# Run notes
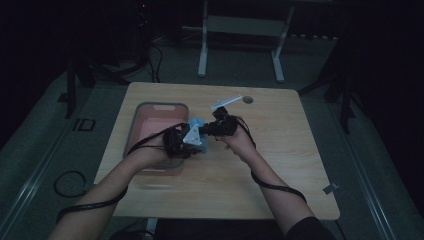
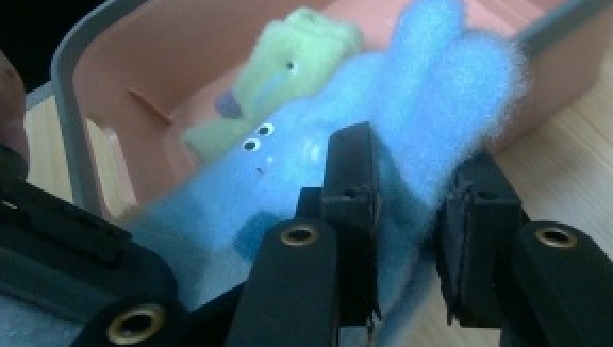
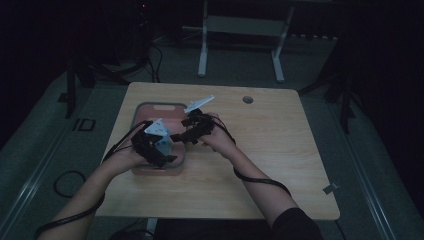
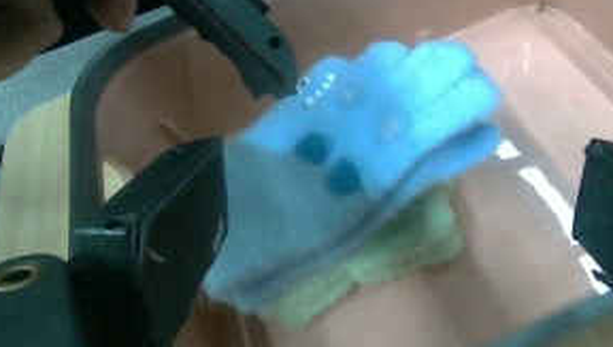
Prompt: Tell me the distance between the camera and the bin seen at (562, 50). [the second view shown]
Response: 18.4 centimeters.

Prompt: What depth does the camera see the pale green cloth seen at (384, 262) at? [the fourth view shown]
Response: 19.0 centimeters.

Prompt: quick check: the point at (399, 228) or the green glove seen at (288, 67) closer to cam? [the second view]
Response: The point at (399, 228).

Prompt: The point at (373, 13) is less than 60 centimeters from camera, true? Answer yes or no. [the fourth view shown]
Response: Yes.

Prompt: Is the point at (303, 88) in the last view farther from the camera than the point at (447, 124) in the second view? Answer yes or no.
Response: Yes.

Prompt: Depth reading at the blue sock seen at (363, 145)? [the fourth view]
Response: 17.4 centimeters.

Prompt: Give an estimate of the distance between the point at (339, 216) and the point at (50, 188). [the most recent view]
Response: 23.1 centimeters.

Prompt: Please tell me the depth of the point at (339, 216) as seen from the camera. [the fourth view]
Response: 16.5 centimeters.

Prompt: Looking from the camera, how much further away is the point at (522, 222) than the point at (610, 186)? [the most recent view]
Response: 13.0 centimeters.

